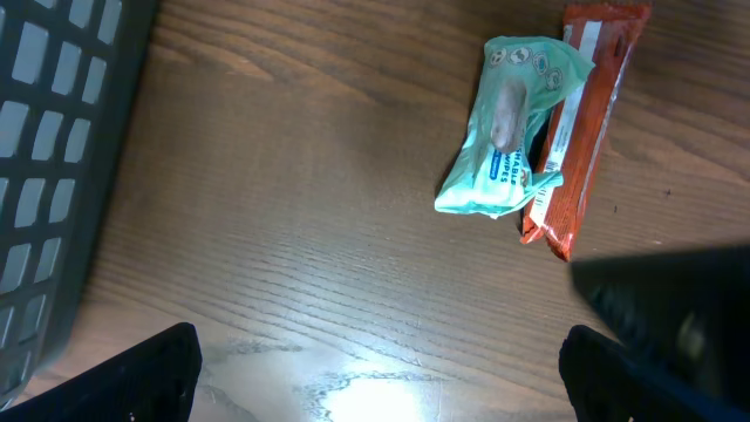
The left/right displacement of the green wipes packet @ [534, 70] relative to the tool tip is 93 millimetres to the right.
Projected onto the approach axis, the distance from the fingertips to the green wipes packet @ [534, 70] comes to 166 millimetres.
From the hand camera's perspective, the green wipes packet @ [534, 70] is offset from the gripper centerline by 49 millimetres up.
